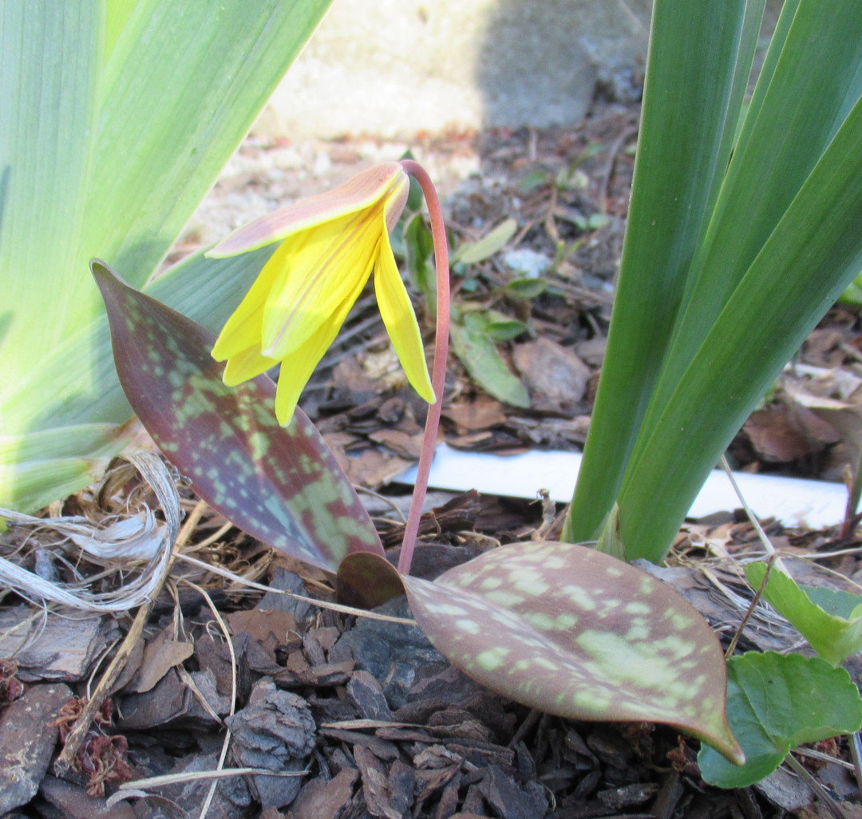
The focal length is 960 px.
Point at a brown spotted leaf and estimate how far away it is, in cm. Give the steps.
Position in the image: (578, 639)
Endpoints: (405, 577), (725, 688)
Span in the image = √((725 − 405)² + (688 − 577)²) = 339 px
Actual span ≈ 7.6 cm
Distance from the camera = focal length × actual span / span in the image = 960 × 7.6 / 339 = 21.5 cm
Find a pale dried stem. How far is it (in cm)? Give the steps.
Position in the image: (120, 658)
Endpoints: (58, 774), (203, 503)
Span in the image = √((203 − 58)² + (774 − 503)²) = 307 px
Actual span ≈ 8.3 cm
Distance from the camera = focal length × actual span / span in the image = 960 × 8.3 / 307 = 26.0 cm
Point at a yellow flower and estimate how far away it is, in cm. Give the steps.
Position in the image: (321, 283)
Endpoints: (235, 384), (401, 167)
Span in the image = √((401 − 235)² + (384 − 167)²) = 273 px
Actual span ≈ 6.4 cm
Distance from the camera = focal length × actual span / span in the image = 960 × 6.4 / 273 = 22.5 cm
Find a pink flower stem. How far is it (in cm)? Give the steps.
Position in the image: (440, 366)
Endpoints: (409, 572), (429, 176)
Span in the image = √((429 − 409)² + (572 − 176)²) = 397 px
Actual span ≈ 10.4 cm
Distance from the camera = focal length × actual span / span in the image = 960 × 10.4 / 397 = 25.1 cm
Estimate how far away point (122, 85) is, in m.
0.281
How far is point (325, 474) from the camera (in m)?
0.278
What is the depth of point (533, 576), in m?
0.239
